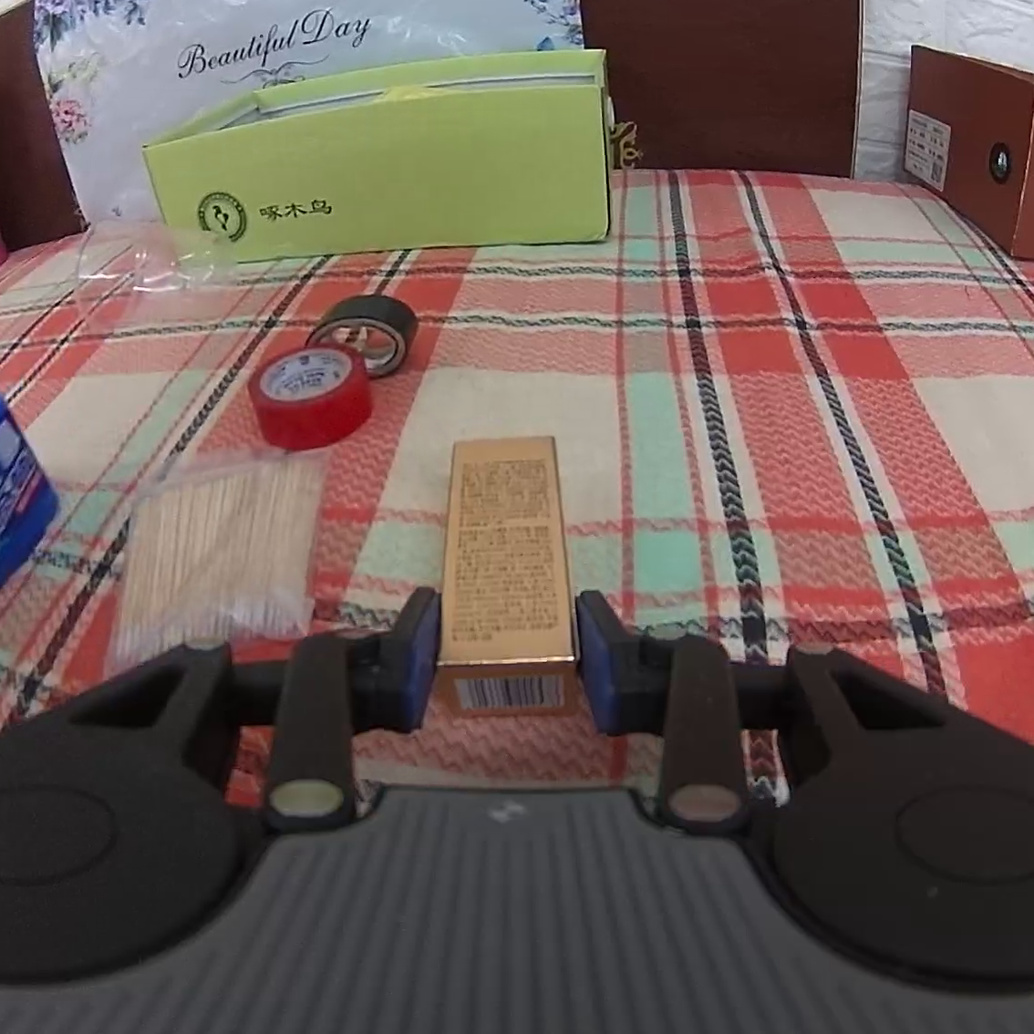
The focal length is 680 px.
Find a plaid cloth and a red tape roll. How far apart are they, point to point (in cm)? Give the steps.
Plaid cloth: pixel (819, 414), depth ≈ 23.2 cm
Red tape roll: pixel (312, 394), depth ≈ 23.7 cm
Offset across the image ≈ 18.6 cm
Depth offset = 23.7 - 23.2 = 0.5 cm
Straight-line distance = √(offset across the image² + depth offset²) = √(18.6² + 0.5²) = 18.6 cm
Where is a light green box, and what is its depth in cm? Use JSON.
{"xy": [469, 150], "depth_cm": 32.9}
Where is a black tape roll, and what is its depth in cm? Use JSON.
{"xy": [373, 324], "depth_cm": 26.1}
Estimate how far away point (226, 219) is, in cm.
37.1
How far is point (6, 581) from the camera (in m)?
0.192
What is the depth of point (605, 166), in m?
0.327
